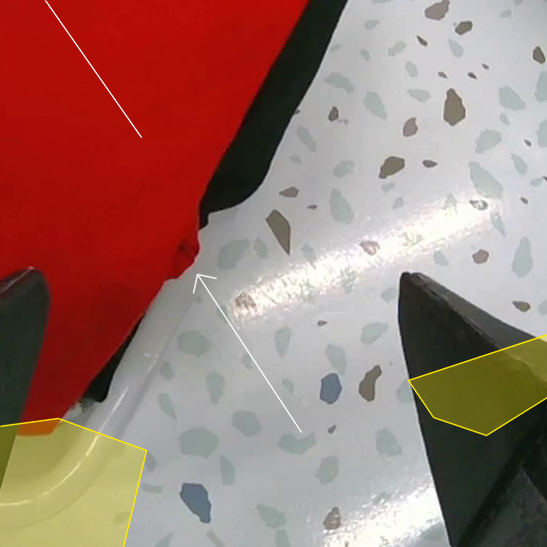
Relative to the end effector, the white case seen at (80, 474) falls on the left.
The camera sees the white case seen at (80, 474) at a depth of 0.218 m.
